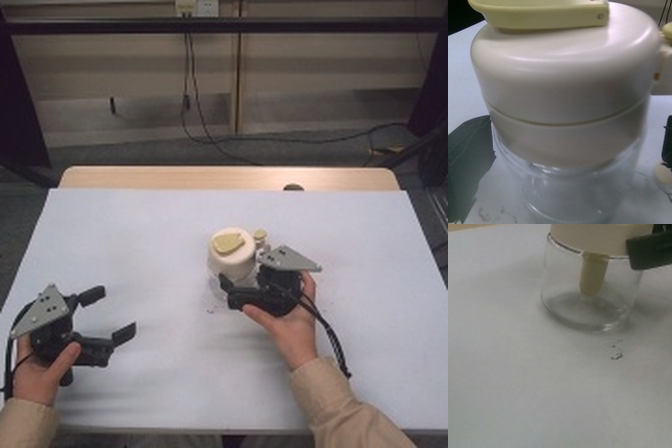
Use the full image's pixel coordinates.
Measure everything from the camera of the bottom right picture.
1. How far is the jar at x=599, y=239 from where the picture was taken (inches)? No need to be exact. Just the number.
9
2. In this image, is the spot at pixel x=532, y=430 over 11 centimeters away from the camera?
yep
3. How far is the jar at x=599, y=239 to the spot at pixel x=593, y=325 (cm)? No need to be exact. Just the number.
8
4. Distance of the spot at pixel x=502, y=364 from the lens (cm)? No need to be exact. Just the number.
23
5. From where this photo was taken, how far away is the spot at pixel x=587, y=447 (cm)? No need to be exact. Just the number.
19
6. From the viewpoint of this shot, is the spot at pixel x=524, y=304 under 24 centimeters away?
nope
